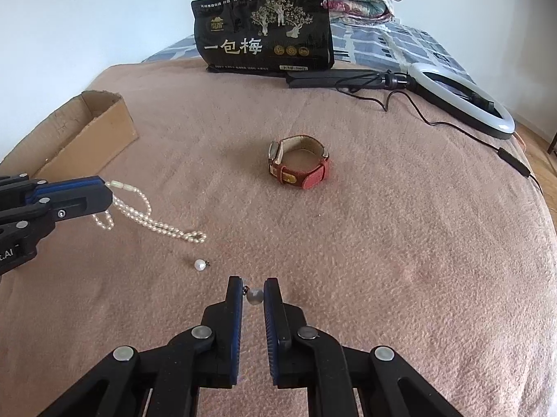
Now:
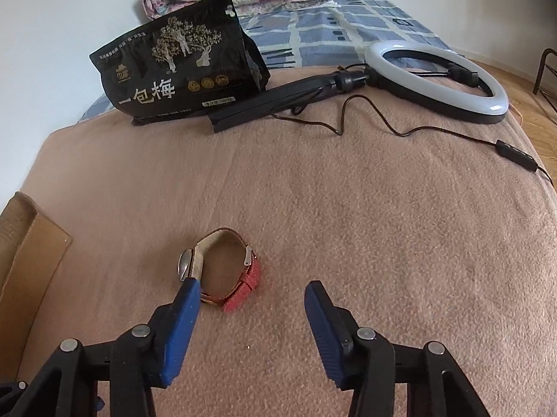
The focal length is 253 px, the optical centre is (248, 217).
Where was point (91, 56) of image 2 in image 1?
[192, 3]
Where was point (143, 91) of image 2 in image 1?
[232, 43]
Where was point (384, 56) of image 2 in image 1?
[423, 73]
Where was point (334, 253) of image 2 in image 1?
[382, 170]
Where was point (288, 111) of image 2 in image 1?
[347, 89]
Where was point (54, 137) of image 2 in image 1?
[115, 68]
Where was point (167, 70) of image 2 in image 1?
[259, 32]
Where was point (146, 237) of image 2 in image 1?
[227, 138]
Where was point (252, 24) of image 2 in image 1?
hidden
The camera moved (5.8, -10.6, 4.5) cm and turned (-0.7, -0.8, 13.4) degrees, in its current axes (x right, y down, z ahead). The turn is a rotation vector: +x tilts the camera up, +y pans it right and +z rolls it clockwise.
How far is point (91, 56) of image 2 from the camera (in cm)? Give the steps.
In image 1: (192, 3)
Lens distortion: too large to triangulate
Estimated depth ~ 26.3 cm
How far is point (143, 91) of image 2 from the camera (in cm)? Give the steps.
In image 1: (232, 43)
Lens distortion: too large to triangulate
Estimated depth ~ 30.4 cm
